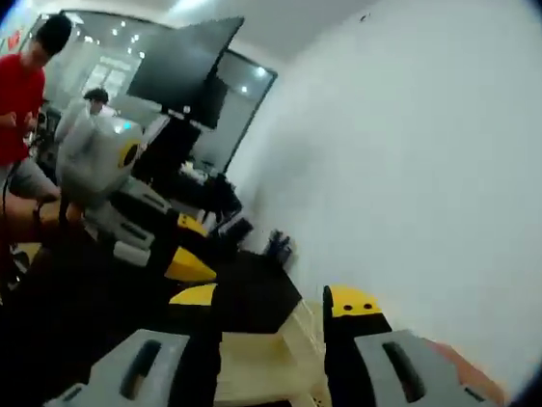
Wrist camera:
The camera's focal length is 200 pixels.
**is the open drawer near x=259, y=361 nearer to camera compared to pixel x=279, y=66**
yes

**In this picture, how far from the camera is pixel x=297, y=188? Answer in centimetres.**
It's roughly 87.8 centimetres from the lens.

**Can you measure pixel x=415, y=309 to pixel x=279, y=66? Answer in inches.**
Straight line: 107.8 inches.

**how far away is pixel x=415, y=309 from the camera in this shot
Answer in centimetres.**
It's 29.1 centimetres away.

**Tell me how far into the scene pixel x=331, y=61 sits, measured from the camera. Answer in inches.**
Pixel x=331, y=61 sits about 41.0 inches away.

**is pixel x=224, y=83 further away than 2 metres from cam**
no

